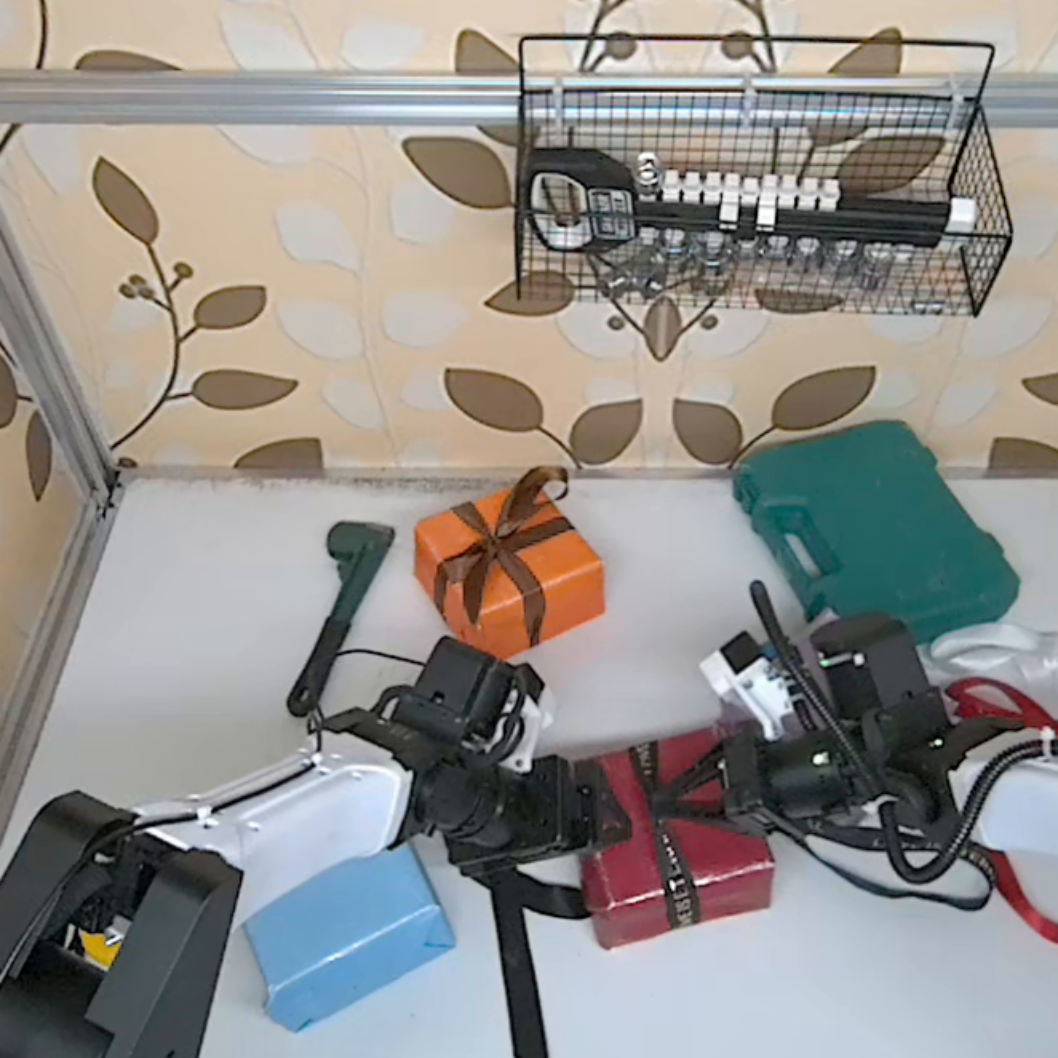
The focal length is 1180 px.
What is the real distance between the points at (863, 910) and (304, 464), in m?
0.73
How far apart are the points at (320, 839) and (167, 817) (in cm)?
9.0
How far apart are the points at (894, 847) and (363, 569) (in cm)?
61.4
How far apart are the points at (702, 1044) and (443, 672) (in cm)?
34.6
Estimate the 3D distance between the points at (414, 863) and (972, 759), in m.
0.42
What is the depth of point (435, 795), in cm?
68.8
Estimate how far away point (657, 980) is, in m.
0.90
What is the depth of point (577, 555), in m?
1.07
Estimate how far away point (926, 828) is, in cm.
71.9
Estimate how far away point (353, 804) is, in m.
0.62
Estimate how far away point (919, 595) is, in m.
1.05
